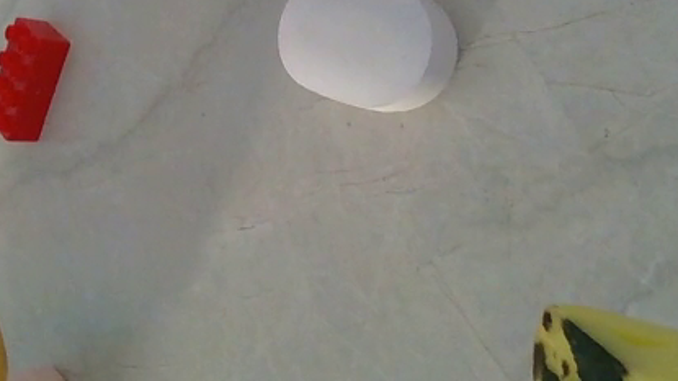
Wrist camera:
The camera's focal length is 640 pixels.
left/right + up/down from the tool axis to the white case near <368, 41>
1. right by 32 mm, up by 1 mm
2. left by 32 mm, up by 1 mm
1. right by 32 mm, up by 1 mm
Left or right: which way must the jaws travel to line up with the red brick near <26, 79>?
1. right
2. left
2. left
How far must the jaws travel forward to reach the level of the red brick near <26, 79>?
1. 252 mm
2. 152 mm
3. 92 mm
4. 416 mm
1. 252 mm
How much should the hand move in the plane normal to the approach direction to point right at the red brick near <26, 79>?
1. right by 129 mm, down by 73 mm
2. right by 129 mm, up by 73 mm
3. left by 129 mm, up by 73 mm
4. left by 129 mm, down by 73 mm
4. left by 129 mm, down by 73 mm
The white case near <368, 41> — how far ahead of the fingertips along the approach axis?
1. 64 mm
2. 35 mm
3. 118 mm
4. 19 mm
3. 118 mm
